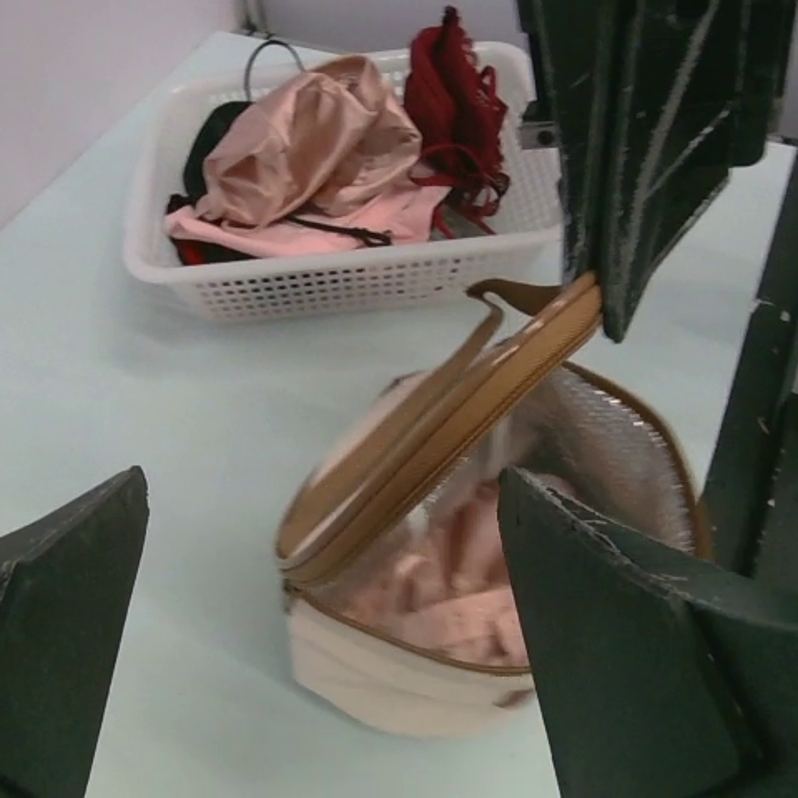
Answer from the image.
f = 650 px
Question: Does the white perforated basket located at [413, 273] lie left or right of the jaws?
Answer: right

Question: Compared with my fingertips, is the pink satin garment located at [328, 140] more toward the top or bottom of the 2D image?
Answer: top

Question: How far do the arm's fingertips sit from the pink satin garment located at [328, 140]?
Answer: 17.0 inches

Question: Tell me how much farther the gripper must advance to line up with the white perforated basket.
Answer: 12.6 inches

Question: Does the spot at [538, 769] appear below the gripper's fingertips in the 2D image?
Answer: yes

